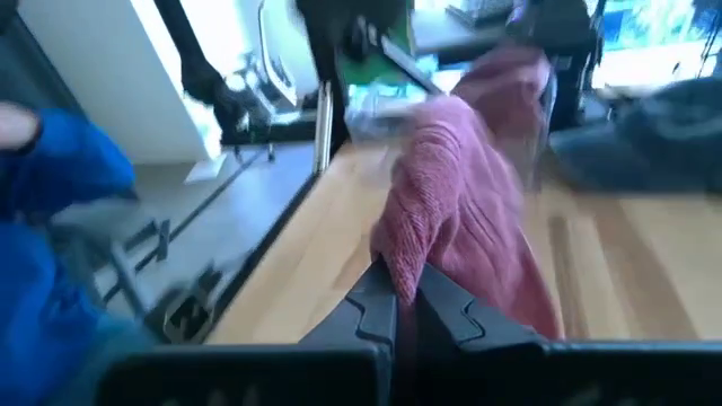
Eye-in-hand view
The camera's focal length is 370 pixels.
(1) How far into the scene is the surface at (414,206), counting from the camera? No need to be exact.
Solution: 10 cm
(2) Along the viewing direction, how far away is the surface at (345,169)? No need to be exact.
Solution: 58 cm
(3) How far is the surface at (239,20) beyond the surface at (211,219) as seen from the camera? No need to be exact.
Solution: 57 cm
